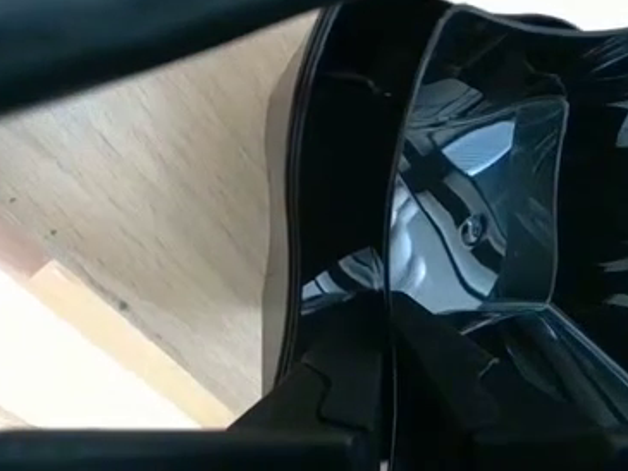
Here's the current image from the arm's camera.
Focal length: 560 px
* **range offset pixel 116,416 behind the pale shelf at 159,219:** 17.3 centimetres.
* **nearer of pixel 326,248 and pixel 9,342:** Pixel 326,248.
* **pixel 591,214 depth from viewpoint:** 17.8 centimetres.
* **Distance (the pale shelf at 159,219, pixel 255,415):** 6.1 centimetres.
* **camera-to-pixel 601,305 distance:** 17.7 centimetres.
